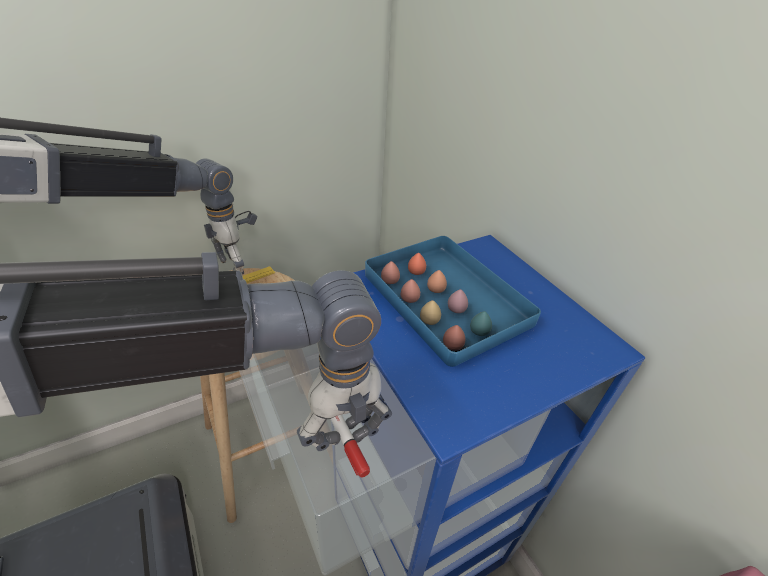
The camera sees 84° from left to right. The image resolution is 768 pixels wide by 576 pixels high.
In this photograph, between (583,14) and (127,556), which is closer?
(583,14)

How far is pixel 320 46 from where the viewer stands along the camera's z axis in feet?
3.346

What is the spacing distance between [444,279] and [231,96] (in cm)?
67.5

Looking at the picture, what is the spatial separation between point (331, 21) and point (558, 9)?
21.91 inches

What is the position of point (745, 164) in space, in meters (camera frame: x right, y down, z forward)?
(0.422, -0.144, 0.498)

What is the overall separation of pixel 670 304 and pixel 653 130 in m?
0.247

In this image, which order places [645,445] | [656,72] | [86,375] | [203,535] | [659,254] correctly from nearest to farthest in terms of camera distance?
1. [86,375]
2. [656,72]
3. [659,254]
4. [645,445]
5. [203,535]

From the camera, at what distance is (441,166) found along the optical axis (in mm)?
1037

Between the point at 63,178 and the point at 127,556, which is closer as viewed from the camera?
the point at 63,178

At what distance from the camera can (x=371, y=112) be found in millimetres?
1182

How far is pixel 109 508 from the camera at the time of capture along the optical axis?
1.044 meters

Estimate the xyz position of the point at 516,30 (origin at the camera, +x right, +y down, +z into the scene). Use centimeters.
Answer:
(22.8, -44.3, 73.4)

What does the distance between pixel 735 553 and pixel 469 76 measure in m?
0.926

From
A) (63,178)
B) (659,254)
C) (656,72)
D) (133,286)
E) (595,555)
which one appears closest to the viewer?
(133,286)

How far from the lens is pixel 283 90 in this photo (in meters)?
1.039

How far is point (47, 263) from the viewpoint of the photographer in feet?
1.014

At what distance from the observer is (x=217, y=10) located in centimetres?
88.5

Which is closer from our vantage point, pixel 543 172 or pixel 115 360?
pixel 115 360

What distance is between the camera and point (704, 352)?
598mm

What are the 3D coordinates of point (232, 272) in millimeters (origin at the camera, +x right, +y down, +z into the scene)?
(-144, -15, 405)

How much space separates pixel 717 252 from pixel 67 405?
63.22 inches

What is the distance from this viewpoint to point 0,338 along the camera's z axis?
0.938 feet

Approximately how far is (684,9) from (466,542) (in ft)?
3.061
